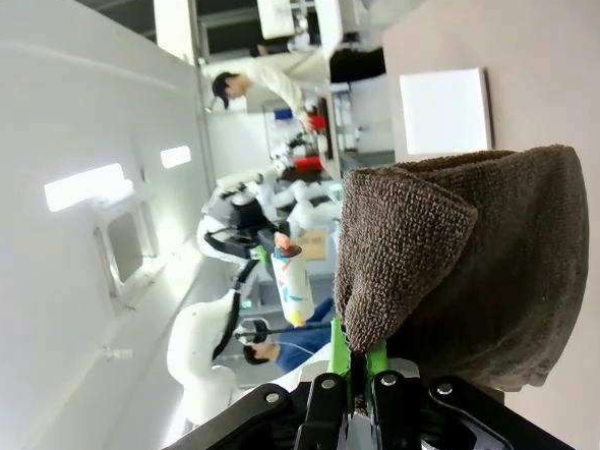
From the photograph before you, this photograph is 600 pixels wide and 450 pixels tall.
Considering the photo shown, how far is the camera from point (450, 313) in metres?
0.12

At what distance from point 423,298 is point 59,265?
7.800 feet

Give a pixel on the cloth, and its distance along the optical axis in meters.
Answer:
(473, 272), 0.117 meters

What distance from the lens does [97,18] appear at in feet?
8.09

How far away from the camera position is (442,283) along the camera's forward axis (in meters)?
0.12

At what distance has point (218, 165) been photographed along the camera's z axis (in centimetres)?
535.9

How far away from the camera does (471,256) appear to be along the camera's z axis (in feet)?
0.38

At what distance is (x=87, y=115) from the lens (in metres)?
2.41

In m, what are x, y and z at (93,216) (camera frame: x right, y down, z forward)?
(-1.498, -0.069, 2.409)

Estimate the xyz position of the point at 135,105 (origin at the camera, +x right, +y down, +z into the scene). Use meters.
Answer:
(-1.595, -1.179, 3.265)

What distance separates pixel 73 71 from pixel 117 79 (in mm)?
726

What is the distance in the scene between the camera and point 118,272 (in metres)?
2.66

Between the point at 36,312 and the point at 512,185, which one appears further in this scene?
the point at 36,312

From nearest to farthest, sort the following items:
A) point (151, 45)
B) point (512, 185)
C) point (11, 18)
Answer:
point (512, 185) < point (11, 18) < point (151, 45)

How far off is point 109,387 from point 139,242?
4.377 feet

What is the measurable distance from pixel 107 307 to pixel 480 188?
2.79m

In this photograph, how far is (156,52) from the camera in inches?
149.88

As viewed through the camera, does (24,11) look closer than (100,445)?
Yes
